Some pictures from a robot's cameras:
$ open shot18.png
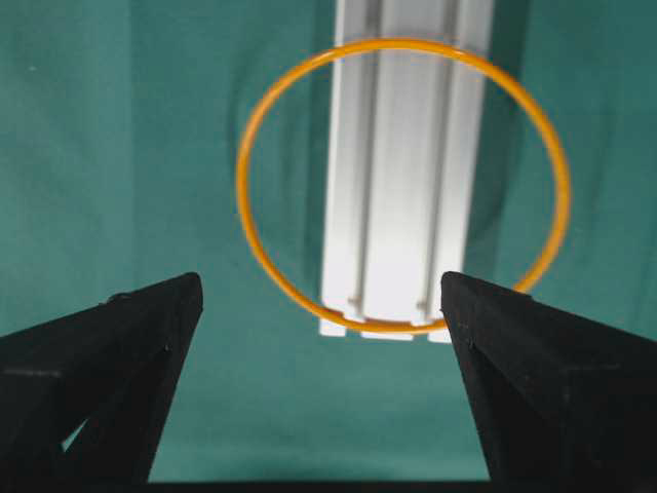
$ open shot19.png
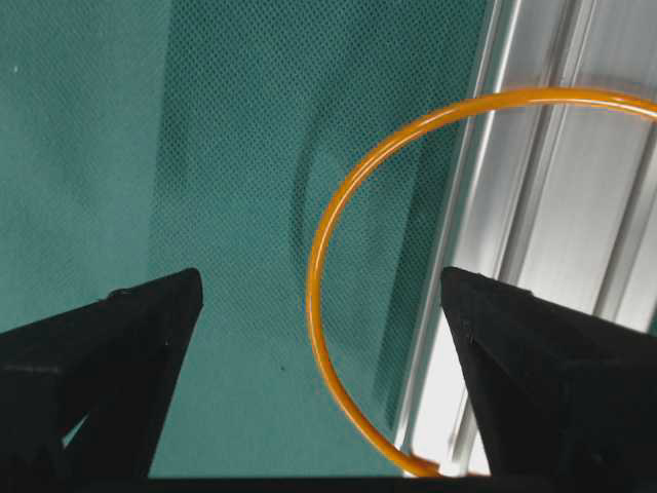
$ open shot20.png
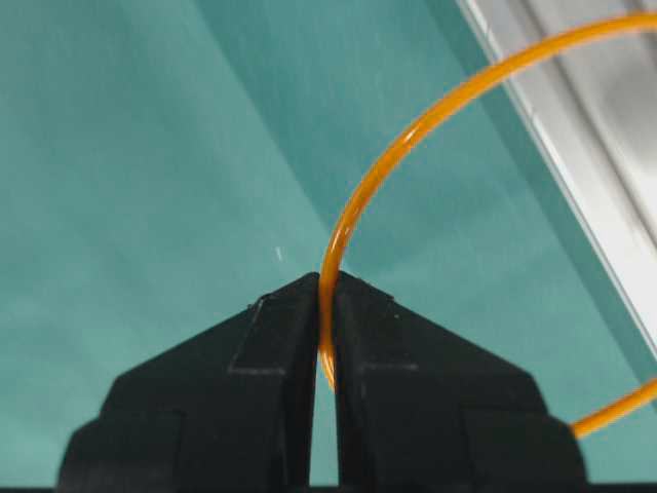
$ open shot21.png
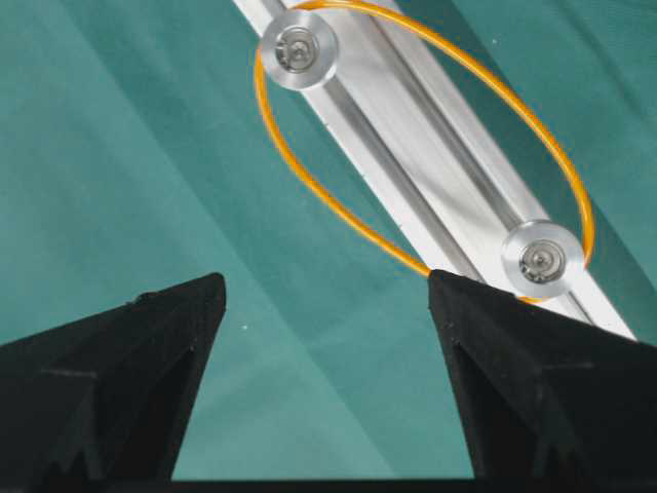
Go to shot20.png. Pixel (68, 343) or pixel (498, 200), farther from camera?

pixel (68, 343)

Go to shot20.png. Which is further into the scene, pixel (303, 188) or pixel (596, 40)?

pixel (303, 188)

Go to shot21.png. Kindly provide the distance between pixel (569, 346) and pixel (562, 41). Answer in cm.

approx. 26 cm

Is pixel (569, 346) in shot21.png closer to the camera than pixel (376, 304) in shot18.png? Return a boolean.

true

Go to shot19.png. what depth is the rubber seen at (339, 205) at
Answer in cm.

approx. 20 cm

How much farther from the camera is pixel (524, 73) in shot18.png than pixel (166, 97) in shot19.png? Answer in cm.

9 cm

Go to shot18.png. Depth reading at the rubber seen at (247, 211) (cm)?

approx. 29 cm

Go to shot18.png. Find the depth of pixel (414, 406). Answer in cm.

approx. 36 cm

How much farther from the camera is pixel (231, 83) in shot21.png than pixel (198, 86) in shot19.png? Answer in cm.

14 cm

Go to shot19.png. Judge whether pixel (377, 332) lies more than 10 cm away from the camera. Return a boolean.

true

